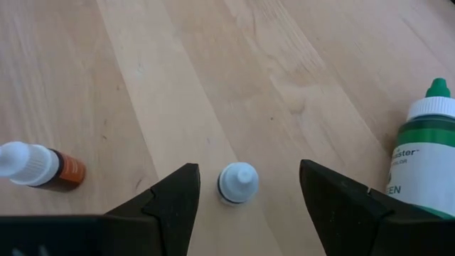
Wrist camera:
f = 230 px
The left-right offset of the small vial at (35, 166) with respect to the end effector is 9 centimeters to the left.
